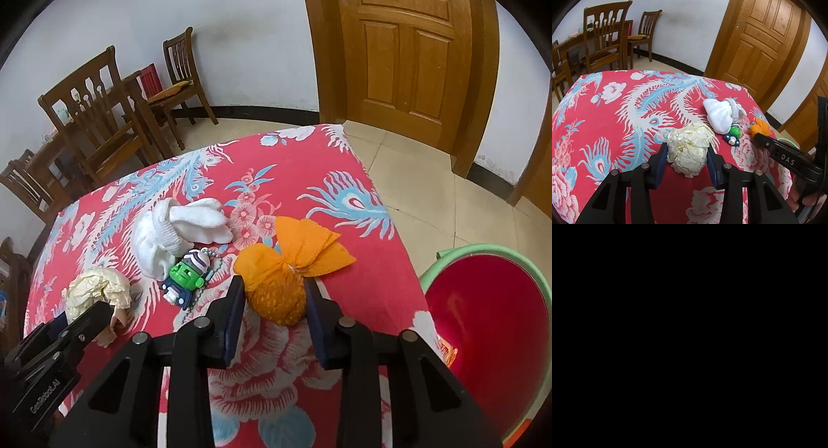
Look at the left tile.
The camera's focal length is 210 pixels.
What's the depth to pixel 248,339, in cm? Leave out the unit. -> 11.8
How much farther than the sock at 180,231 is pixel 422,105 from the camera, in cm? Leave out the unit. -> 73.5
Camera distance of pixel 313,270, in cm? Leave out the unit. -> 12.2
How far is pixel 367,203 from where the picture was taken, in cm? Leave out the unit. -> 16.5
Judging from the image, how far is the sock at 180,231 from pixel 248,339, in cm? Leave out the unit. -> 8.6
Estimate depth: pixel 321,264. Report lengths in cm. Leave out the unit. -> 12.4
